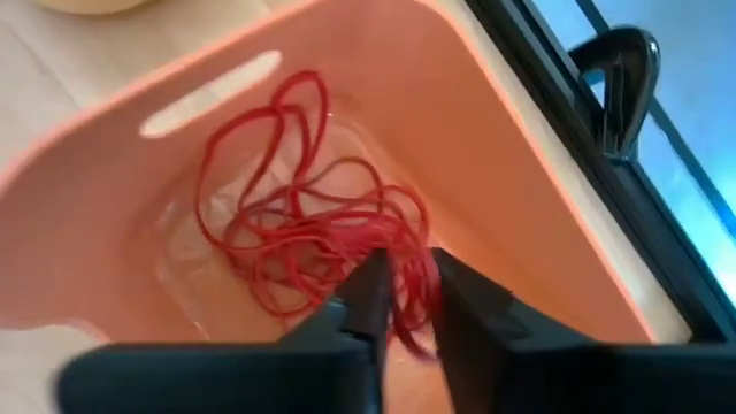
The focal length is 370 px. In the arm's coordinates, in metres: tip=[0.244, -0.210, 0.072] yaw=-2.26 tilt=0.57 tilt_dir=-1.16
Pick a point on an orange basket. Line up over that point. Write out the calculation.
Orange basket: pixel (96, 193)
Spot straight below the gripper: (346, 264)
Offset right in the image ≈ -0.088 m
Offset up in the image ≈ 0.021 m
Image right, in the arm's axes = (cos(yaw), sin(yaw)) = (cos(-2.26), sin(-2.26)) = (-0.636, -0.772)
Image up, in the arm's axes = (-sin(yaw), cos(yaw)) = (0.772, -0.636)
Move = offset right · image right + offset up · image up = -0.088 · (-0.636, -0.772) + 0.021 · (0.772, -0.636) = (0.072, 0.055) m
Goal = tip + move = (0.244, -0.210) + (0.072, 0.055) = (0.316, -0.155) m
Length of the move = √(0.072² + 0.055²) = 0.091 m
Lined up before moving (within 0.02 m)? 0.091 ≥ 0.02, so no
